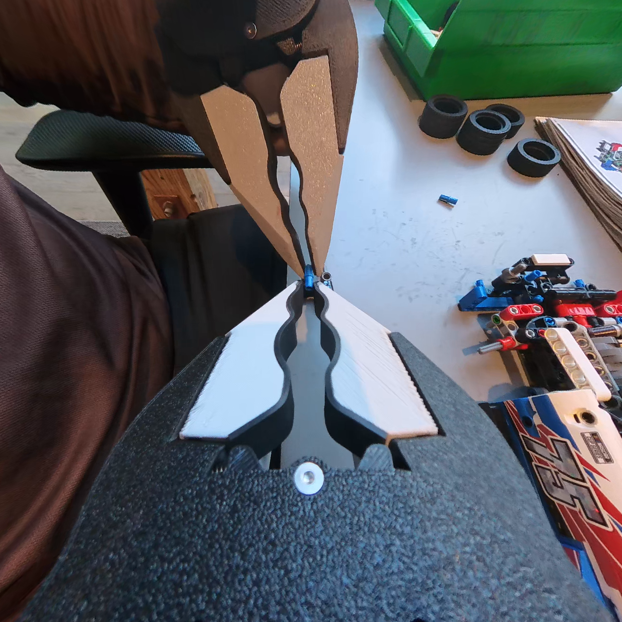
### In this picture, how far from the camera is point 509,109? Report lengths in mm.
291 mm

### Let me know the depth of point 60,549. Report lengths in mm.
150 mm

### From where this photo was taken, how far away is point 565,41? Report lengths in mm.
275 mm

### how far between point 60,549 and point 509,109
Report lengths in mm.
534 mm

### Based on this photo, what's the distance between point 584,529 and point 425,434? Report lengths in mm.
123 mm

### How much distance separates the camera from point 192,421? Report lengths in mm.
66 mm

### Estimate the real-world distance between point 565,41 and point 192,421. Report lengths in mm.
479 mm

